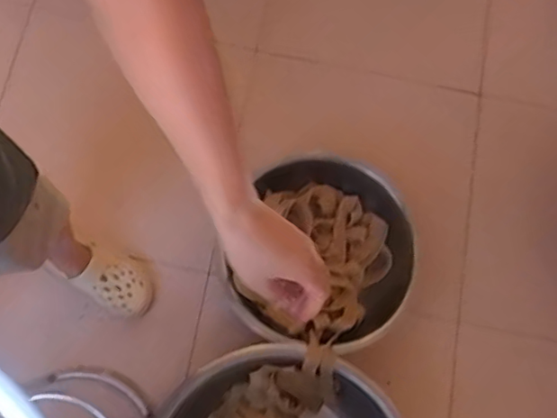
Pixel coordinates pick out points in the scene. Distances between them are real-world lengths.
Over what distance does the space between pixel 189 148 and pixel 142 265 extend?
0.819 m

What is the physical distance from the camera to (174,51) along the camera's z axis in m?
0.417

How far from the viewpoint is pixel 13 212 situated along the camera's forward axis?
0.642 meters

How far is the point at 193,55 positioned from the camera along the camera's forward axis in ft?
1.381

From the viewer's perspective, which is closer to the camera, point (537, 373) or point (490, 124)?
point (537, 373)

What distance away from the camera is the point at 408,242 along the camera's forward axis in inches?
47.74

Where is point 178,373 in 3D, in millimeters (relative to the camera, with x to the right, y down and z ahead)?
(-217, 356, 1229)

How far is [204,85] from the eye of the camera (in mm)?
434

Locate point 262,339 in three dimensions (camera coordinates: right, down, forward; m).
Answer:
(-0.033, 0.260, 1.140)

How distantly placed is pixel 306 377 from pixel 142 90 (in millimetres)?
815

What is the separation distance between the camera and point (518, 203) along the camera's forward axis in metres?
1.489

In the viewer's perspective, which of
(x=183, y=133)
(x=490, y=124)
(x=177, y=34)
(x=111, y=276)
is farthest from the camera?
(x=490, y=124)

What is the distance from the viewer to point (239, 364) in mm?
1128

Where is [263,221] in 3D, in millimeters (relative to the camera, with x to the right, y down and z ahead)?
(-14, 11, 504)

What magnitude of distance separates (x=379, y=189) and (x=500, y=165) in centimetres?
47.3

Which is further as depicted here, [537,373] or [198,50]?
[537,373]

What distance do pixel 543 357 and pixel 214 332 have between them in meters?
0.734

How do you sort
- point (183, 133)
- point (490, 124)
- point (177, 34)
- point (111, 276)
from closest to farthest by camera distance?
point (177, 34), point (183, 133), point (111, 276), point (490, 124)

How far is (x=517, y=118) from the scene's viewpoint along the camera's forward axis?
1.479 m

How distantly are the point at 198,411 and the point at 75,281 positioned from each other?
1.311 ft

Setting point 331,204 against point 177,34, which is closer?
point 177,34

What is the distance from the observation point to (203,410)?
1268mm

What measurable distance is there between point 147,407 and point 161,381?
0.061 m
